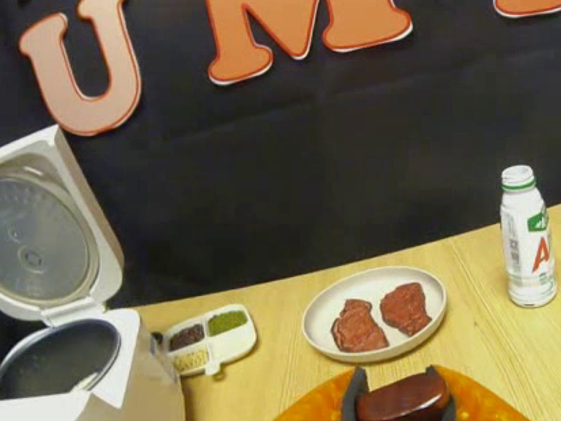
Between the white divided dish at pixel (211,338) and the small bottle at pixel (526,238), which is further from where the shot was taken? the white divided dish
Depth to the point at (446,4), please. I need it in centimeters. 60.7 cm
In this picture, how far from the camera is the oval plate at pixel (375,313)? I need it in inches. 22.2 in
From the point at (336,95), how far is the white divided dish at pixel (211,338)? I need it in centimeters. 47.8 cm
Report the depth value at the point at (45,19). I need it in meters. 0.749 m
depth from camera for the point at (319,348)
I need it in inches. 19.4 in
